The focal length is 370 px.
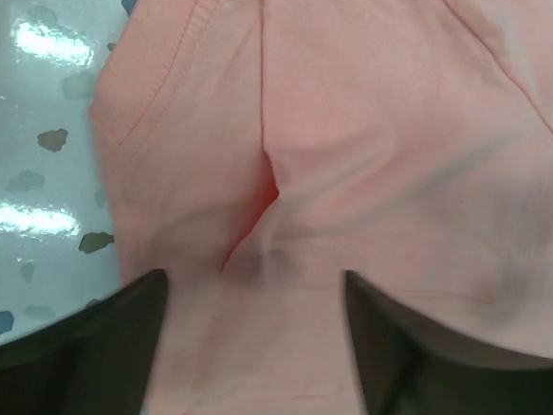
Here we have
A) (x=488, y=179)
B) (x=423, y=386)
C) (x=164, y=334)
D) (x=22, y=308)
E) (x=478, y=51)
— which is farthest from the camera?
(x=488, y=179)

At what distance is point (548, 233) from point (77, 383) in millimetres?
288

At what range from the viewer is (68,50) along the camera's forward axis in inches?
5.46

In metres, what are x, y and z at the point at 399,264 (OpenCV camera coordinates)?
(0.072, 0.033, 0.214)

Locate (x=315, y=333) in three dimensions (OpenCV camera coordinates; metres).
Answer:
(0.022, 0.071, 0.205)

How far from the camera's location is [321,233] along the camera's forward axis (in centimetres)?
19.2

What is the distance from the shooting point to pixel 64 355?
0.240 ft

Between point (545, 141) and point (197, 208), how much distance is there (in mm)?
217

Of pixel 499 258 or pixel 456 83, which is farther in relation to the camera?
pixel 499 258

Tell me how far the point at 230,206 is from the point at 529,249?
20.9cm

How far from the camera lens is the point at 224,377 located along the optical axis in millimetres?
192

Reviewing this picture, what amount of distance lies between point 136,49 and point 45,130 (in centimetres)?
4.7

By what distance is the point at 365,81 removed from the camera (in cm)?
18.1

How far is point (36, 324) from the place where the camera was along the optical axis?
0.156 meters

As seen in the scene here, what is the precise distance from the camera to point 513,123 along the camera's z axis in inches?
8.59

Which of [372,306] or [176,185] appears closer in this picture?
[372,306]

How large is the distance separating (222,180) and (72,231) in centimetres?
6.7

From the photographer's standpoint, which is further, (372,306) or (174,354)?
(174,354)

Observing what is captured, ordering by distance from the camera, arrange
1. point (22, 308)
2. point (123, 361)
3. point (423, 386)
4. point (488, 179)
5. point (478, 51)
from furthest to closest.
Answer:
point (488, 179) → point (478, 51) → point (22, 308) → point (123, 361) → point (423, 386)

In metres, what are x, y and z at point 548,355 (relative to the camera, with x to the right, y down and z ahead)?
(0.212, 0.116, 0.283)

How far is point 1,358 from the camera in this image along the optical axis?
66 millimetres

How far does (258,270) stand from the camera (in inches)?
7.28

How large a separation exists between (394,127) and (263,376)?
151 millimetres
